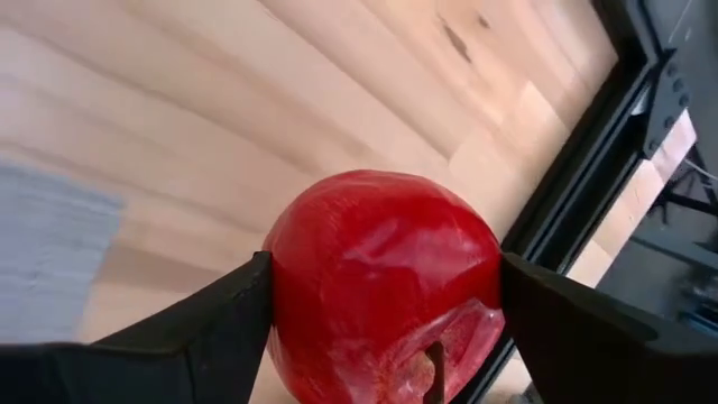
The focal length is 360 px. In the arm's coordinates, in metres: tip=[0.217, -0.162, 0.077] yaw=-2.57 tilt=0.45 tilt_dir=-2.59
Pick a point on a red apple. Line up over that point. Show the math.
Red apple: at (383, 246)
Spot straight below the gripper: (392, 265)
Gap right in the picture ≈ -0.011 m
Gap up in the picture ≈ 0.016 m
Picture right, in the arm's axes = (cos(yaw), sin(yaw)) = (cos(-2.57), sin(-2.57)) = (-0.841, -0.541)
Picture up, in the arm's axes = (-sin(yaw), cos(yaw)) = (0.541, -0.841)
Move = gap right × picture right + gap up × picture up = -0.011 × (-0.841, -0.541) + 0.016 × (0.541, -0.841) = (0.018, -0.008) m
Target = tip + move = (0.217, -0.162) + (0.018, -0.008) = (0.235, -0.170) m
Distance to move = √(0.018² + (-0.008)²) = 0.01970 m
Lined up already (within 0.02 m)? 0.01970 < 0.02, so yes
